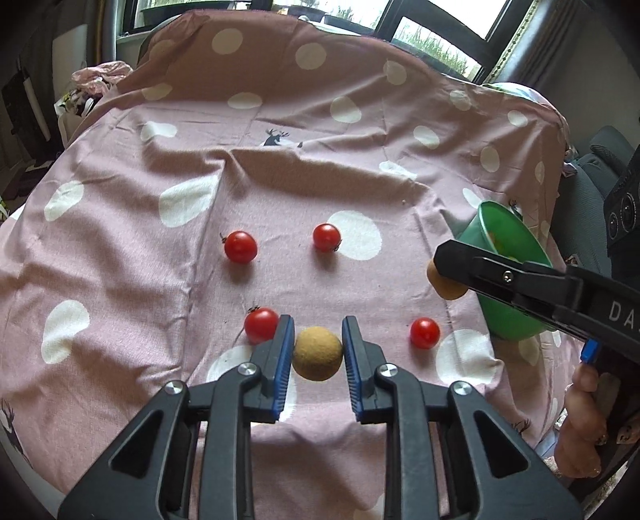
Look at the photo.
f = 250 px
Q: What distance is the spot at 143,249 from the camera at? A rough figure will do.
A: Looks like 17 cm.
Q: What distance is the spot at 237,139 from the camera at? A rough figure will do.
A: Looks like 31 cm.
Q: What distance is the spot at 266,184 from the camera at? A rough figure will do.
A: Looks like 27 cm.
Q: What distance is the spot at 495,308 from the camera at? A rough figure will do.
A: Looks like 22 cm.
Q: What distance is the spot at 482,203 from the camera at? A rough figure will do.
A: Looks like 27 cm.
Q: What distance is the spot at 303,395 from the camera at? A rough figure will do.
A: Looks like 17 cm.
Q: Quick check: how far is the spot at 237,139 from the spot at 143,249? A rough figure will do.
A: Around 22 cm, point to point.
